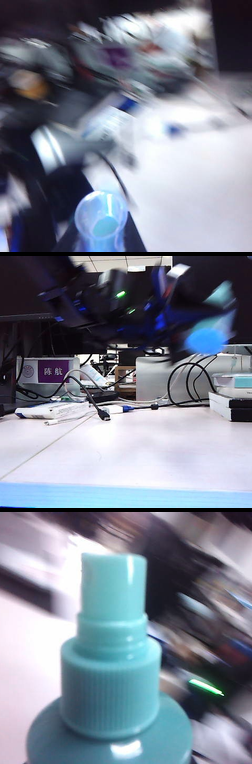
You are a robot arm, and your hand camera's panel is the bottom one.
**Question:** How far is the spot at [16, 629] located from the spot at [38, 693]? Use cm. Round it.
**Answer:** ~11 cm

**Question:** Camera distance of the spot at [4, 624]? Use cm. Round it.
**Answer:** Around 36 cm.

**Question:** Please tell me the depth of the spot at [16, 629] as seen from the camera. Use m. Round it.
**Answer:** Roughly 0.37 m from the viewpoint.

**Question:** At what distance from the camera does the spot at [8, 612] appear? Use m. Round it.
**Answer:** Approximately 0.38 m.

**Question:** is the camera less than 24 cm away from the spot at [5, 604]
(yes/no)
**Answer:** no

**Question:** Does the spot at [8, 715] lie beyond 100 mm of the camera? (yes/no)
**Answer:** yes

